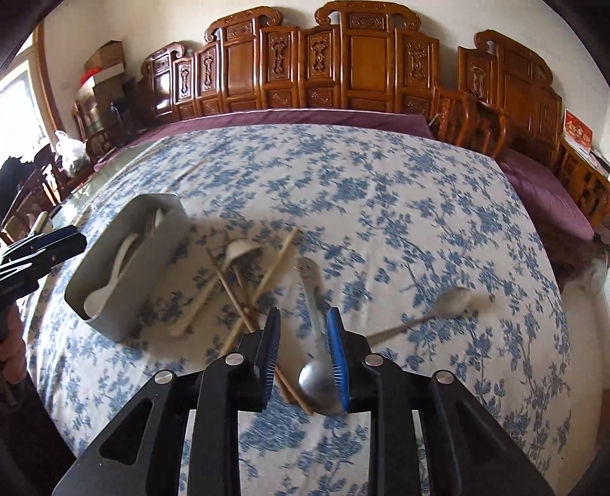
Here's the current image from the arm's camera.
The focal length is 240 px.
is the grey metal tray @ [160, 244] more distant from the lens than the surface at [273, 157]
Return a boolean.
false

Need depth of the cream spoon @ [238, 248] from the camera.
It's roughly 25.3 cm from the lens.

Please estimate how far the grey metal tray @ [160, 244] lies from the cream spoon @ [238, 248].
roughly 10.5 cm

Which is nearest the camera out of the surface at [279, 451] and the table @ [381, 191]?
The surface at [279, 451] is closer to the camera.

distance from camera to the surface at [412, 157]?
It's 40.2 cm away.

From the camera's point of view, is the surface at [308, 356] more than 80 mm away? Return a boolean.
true

